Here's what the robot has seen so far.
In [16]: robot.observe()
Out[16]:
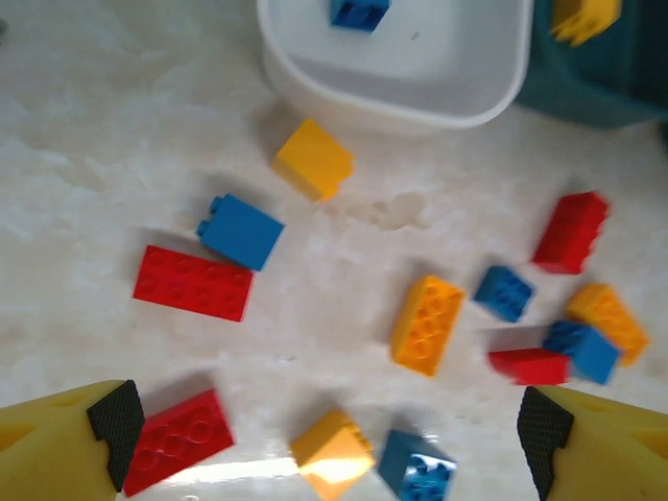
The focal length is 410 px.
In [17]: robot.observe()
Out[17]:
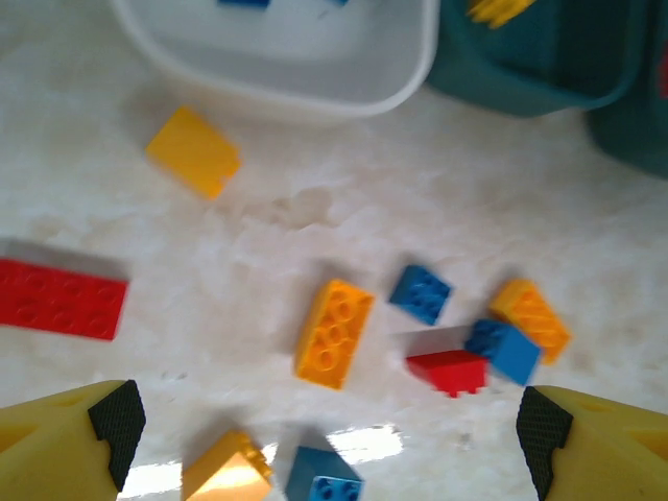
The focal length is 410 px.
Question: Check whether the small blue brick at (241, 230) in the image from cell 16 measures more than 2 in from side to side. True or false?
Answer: false

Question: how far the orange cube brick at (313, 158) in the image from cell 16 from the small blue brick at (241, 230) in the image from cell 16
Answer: 2.4 in

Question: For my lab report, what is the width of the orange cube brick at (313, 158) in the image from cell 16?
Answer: 1.6 in

